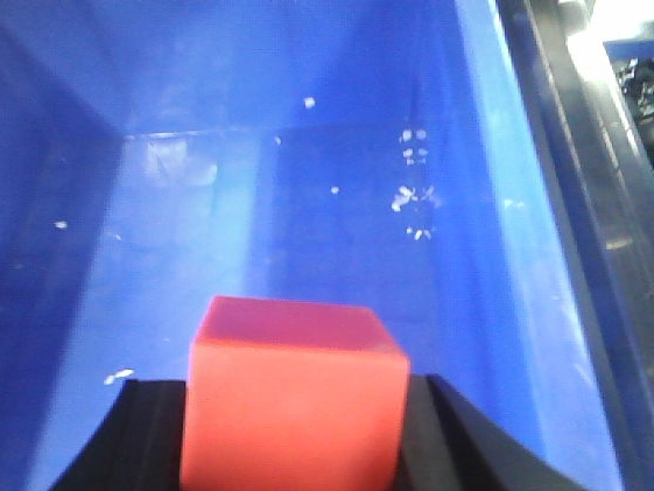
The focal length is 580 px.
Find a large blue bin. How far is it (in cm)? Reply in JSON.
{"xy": [124, 162], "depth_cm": 48.9}
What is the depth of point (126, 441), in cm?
9.0
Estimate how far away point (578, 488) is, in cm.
8.5
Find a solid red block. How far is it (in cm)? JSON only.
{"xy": [297, 385], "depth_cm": 9.1}
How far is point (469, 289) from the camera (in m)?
0.285
